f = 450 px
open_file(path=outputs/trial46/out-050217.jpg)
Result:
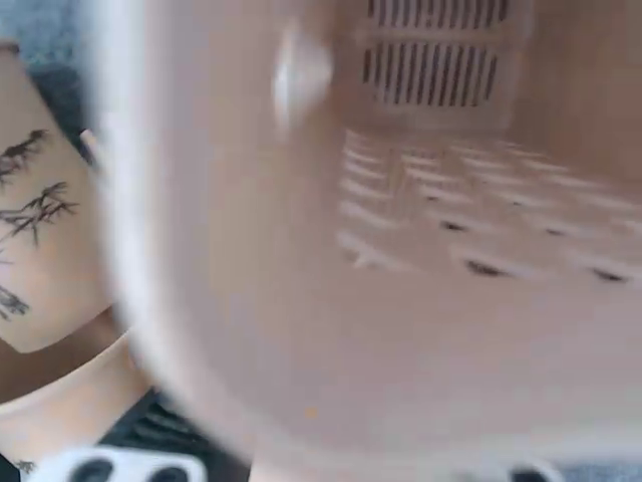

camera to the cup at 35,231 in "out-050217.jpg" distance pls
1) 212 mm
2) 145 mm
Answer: 2)
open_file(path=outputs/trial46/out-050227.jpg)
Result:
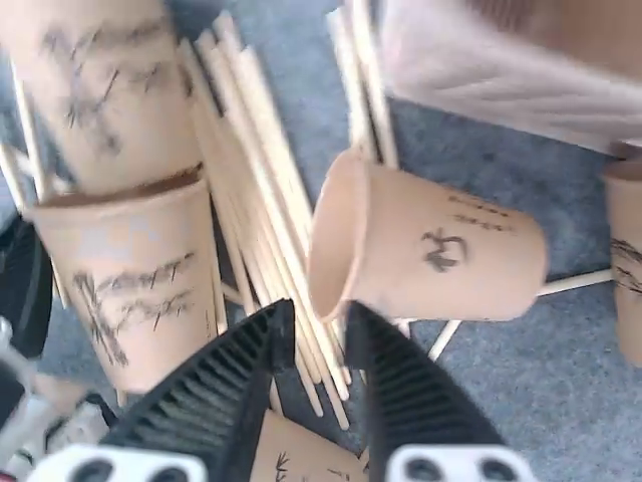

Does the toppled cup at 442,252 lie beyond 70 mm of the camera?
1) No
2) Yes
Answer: 2)
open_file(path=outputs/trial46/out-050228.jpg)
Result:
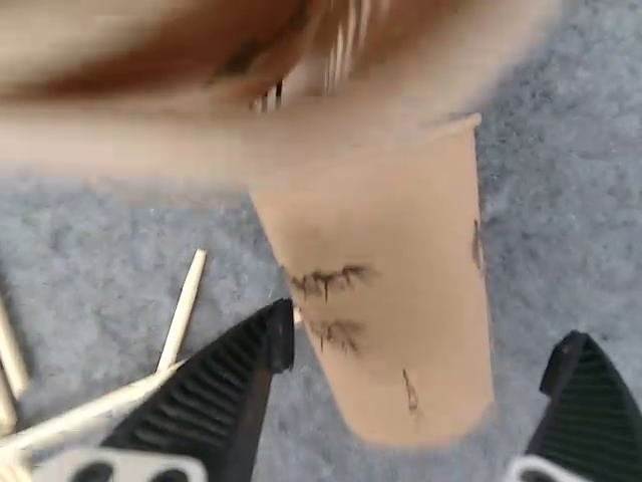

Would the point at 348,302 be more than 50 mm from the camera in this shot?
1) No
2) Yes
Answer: 2)
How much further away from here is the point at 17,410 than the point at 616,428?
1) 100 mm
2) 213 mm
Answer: 1)
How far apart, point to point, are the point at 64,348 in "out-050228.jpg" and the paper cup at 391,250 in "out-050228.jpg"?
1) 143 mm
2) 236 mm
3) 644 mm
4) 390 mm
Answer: 1)
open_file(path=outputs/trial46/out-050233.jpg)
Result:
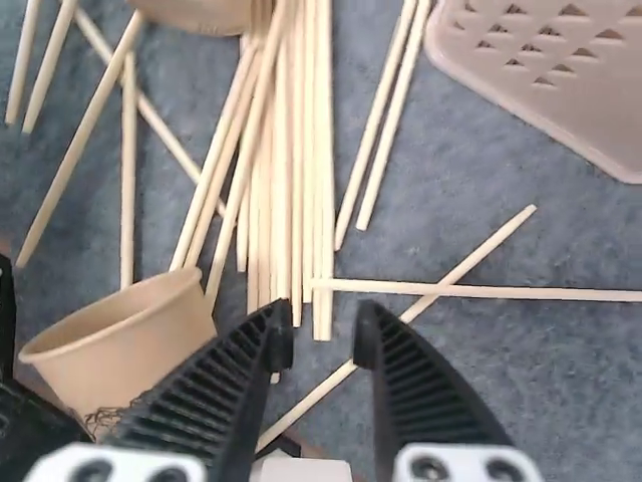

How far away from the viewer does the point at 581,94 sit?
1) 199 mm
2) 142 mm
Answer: 1)
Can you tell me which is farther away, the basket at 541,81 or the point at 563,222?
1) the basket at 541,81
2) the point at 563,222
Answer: 2)
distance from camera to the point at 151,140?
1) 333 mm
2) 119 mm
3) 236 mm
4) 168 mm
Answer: 3)
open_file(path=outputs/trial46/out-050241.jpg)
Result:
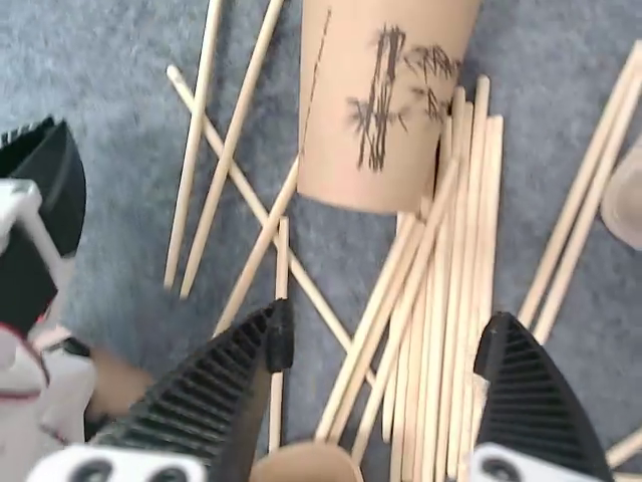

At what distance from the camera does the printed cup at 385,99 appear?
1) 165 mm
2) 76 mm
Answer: 1)
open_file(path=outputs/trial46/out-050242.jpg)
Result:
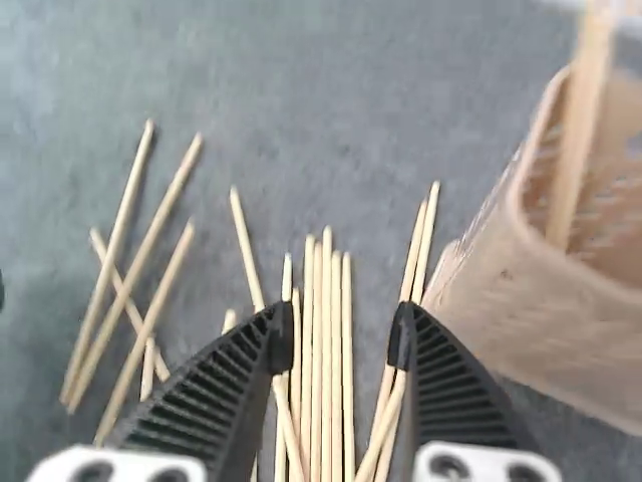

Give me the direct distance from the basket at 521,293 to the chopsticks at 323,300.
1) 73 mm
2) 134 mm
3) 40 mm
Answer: 2)
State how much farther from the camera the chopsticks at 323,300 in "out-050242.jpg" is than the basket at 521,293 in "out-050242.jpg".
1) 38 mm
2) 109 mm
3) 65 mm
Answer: 2)
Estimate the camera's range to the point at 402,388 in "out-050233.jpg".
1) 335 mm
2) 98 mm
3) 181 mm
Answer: 2)
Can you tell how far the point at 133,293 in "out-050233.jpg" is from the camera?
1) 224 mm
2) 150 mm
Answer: 1)
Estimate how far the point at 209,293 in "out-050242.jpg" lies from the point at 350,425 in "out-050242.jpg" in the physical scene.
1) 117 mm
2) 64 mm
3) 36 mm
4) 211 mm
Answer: 1)
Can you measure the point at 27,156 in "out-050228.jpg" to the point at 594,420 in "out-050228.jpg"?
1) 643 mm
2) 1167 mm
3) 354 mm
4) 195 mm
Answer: 4)
